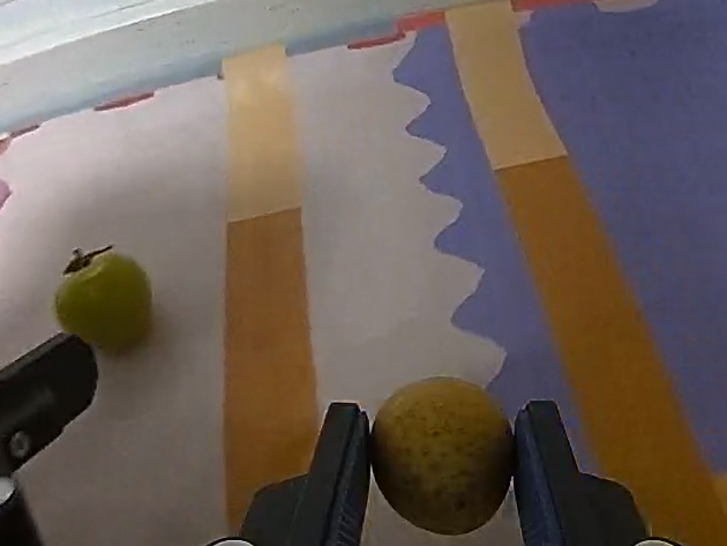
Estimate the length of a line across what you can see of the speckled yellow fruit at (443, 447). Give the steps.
True span ≈ 2.7 cm
Edge pixels: (443, 376), (443, 535)
Span in the image = 535 - 376 = 159 px
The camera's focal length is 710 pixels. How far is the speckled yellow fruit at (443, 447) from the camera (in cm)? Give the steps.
Depth = focal length * true span / span in the image = 710 * 2.7 / 159 = 12.1 cm
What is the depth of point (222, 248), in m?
0.217
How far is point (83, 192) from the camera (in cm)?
23.9
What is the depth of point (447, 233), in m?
0.211
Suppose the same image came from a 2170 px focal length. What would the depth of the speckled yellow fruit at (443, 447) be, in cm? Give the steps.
Depth = focal length * true span / span in the image = 2170 * 2.7 / 159 = 36.8 cm
